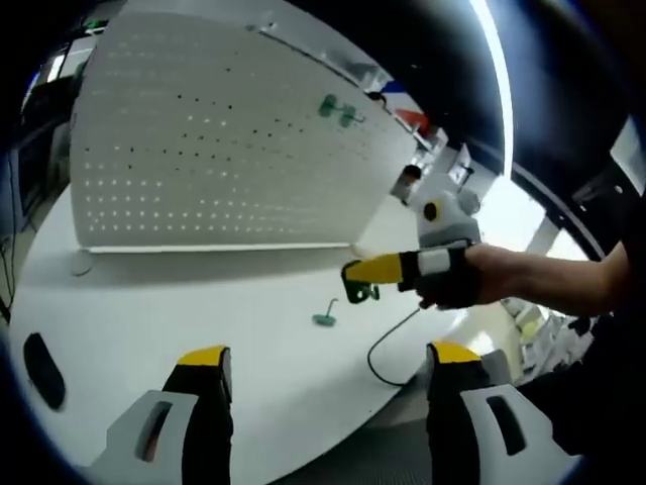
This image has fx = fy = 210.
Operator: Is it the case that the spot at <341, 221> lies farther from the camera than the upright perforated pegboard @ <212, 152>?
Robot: Yes
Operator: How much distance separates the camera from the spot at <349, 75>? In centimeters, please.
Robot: Approximately 204.0 centimeters
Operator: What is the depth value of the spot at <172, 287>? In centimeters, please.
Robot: Approximately 26.2 centimeters
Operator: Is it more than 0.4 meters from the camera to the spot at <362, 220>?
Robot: Yes
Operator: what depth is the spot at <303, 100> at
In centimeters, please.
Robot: Approximately 28.0 centimeters
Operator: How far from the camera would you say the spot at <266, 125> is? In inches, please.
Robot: Approximately 11.0 inches
